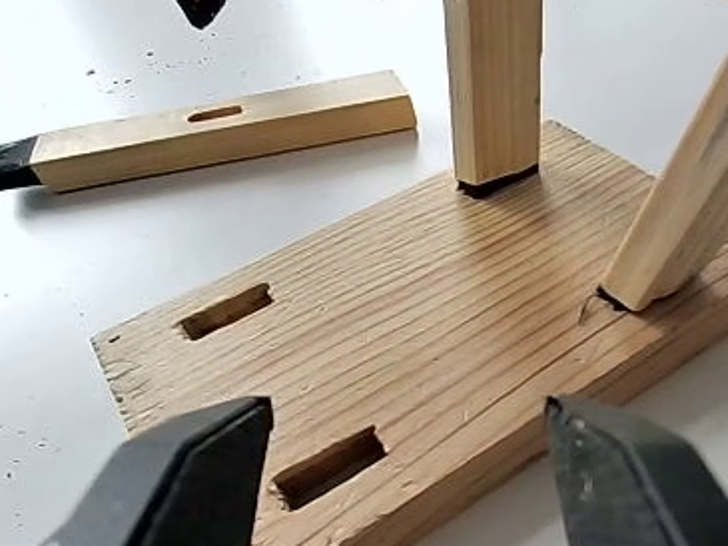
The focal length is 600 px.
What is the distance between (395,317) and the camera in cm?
21.9

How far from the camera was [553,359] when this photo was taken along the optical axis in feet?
0.62

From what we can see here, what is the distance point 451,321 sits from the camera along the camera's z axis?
0.696 feet

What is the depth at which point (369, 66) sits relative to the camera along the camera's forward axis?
0.41 meters

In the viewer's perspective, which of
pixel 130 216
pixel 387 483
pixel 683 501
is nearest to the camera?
pixel 683 501

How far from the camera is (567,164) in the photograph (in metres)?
0.27

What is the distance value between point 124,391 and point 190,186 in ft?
0.50

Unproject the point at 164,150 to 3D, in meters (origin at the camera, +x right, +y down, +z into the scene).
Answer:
(-0.103, -0.061, 0.348)

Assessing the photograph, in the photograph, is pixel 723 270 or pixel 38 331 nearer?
pixel 723 270

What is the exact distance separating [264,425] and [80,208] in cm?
28.1

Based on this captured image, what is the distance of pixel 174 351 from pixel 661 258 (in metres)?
0.17

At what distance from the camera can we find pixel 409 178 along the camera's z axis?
12.56 inches

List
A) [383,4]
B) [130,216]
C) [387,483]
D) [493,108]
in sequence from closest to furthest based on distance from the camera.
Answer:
[387,483], [493,108], [130,216], [383,4]

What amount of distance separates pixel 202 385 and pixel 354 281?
0.07 m

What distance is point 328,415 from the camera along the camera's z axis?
191 millimetres

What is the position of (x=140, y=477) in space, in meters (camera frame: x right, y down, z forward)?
(-0.026, 0.023, 0.070)

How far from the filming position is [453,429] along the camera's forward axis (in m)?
0.18

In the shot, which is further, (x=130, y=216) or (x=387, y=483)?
(x=130, y=216)

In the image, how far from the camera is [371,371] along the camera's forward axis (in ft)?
0.66

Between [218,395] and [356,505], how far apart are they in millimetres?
67

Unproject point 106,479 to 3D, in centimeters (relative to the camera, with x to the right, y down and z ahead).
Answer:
(-3.0, 2.4, 7.0)

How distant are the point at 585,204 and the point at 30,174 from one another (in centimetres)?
27.9

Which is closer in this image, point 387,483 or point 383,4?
point 387,483
